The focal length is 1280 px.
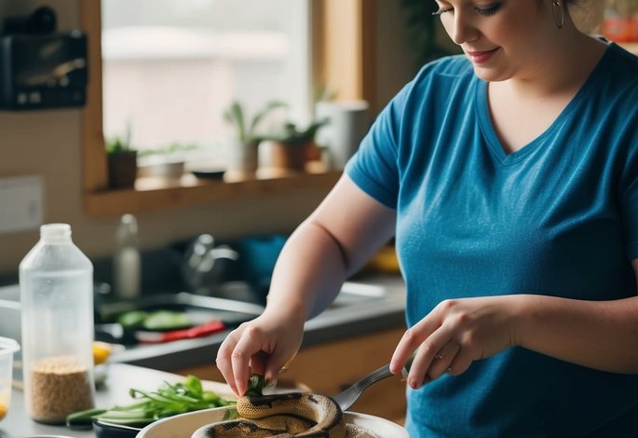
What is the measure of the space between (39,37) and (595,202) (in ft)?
5.08

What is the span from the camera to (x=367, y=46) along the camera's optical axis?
151 inches

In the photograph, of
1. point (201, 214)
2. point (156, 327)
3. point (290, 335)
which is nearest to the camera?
point (290, 335)

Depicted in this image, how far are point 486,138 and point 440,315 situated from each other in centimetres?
44

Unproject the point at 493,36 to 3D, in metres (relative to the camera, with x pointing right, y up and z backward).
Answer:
(0.24, 0.26, -1.79)

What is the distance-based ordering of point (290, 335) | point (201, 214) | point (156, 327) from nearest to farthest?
1. point (290, 335)
2. point (156, 327)
3. point (201, 214)

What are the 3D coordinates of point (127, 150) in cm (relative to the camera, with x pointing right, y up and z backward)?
(-47, 17, -320)

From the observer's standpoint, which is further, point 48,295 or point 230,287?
point 230,287

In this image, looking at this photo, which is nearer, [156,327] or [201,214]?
[156,327]

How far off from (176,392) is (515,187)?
605 mm

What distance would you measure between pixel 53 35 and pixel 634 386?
1643 mm

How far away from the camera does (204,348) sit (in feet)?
9.08

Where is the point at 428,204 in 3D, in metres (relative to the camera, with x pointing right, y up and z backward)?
(0.17, 0.02, -1.94)

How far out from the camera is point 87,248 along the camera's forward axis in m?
3.14

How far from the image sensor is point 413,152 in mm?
1994

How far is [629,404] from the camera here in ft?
5.99

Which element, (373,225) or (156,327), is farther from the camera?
(156,327)

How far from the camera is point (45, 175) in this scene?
3.03m

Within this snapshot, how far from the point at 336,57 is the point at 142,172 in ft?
2.62

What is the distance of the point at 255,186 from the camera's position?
352 cm

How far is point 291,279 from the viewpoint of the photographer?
78.0 inches

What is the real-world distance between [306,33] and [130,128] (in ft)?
2.62

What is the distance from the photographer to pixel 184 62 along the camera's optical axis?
3545 mm
